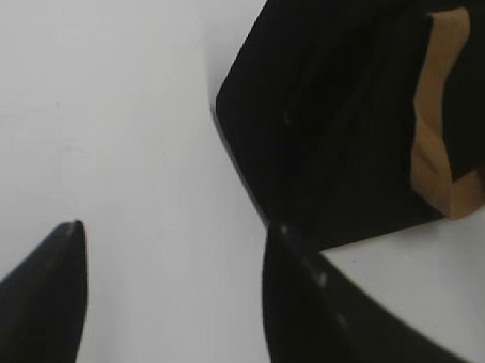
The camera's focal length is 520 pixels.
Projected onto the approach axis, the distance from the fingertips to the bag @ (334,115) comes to 9 inches.
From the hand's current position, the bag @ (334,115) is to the right.
